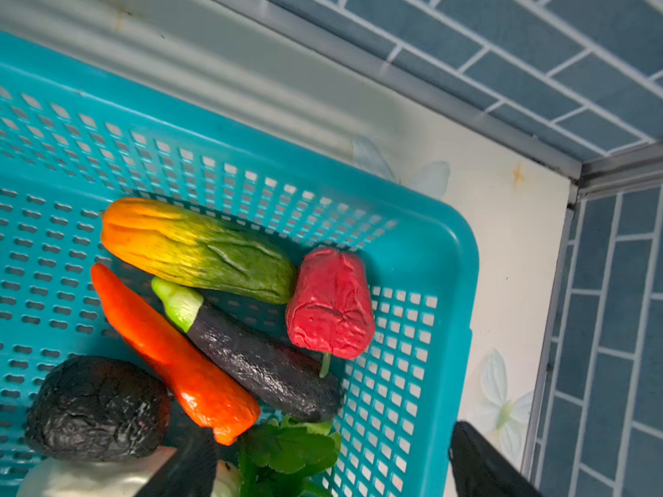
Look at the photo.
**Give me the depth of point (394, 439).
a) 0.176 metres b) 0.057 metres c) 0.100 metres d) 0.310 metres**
a

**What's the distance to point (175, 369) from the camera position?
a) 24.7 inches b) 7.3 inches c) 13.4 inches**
b

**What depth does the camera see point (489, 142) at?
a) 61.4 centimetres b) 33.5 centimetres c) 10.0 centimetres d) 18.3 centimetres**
b

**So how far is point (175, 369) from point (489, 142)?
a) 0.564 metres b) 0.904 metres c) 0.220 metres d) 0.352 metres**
d

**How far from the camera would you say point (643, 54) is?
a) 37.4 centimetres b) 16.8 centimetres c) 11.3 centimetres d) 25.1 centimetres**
d

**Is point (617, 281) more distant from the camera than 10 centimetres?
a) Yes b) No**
a

